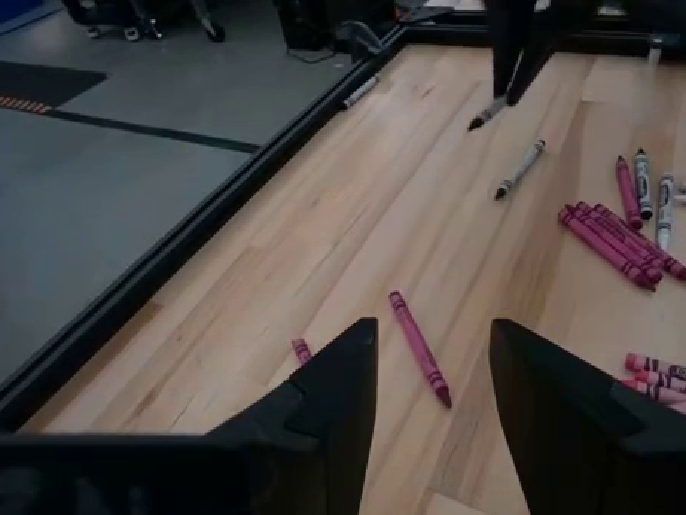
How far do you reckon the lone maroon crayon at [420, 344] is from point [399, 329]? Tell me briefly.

Roughly 2.3 centimeters in a straight line.

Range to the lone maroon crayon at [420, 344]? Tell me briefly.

Approximately 29.6 centimeters.

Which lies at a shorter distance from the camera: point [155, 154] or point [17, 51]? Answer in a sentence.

I'd say point [155, 154].

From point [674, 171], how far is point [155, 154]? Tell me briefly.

About 232.2 centimeters.

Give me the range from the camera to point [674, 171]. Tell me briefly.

37.1 centimeters or so.

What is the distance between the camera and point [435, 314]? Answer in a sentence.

It's about 31.7 centimeters away.

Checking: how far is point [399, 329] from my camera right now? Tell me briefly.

31.5 centimeters, roughly.

